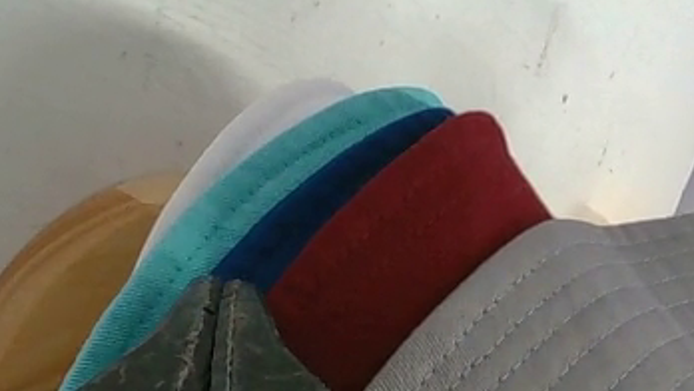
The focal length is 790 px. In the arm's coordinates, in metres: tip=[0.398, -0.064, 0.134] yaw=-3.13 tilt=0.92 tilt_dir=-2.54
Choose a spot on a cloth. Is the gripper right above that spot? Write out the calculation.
Cloth: pixel (451, 198)
Spot straight below the gripper: (224, 299)
Offset right in the picture ≈ 0.037 m
Offset up in the picture ≈ 0.016 m
Picture right, in the arm's axes = (cos(yaw), sin(yaw)) = (cos(-3.13), sin(-3.13)) = (-1.000, -0.012)
Picture up, in the arm's axes = (-sin(yaw), cos(yaw)) = (0.012, -1.000)
Move = offset right × picture right + offset up × picture up = 0.037 × (-1.000, -0.012) + 0.016 × (0.012, -1.000) = (-0.037, -0.016) m
Target = tip + move = (0.398, -0.064) + (-0.037, -0.016) = (0.361, -0.080) m
Length of the move = √((-0.037)² + (-0.016)²) = 0.040 m
Lined up (within 0.02 m)? 0.040 ≥ 0.02, so no
